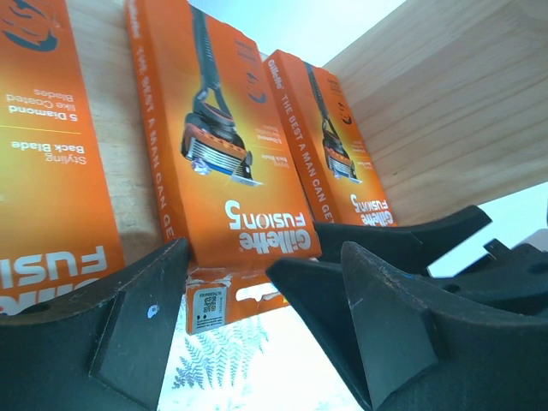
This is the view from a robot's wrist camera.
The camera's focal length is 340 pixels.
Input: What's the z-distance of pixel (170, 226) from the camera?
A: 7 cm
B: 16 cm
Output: B
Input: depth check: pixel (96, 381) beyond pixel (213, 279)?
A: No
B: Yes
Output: A
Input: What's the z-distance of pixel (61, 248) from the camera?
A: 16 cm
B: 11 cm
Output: B
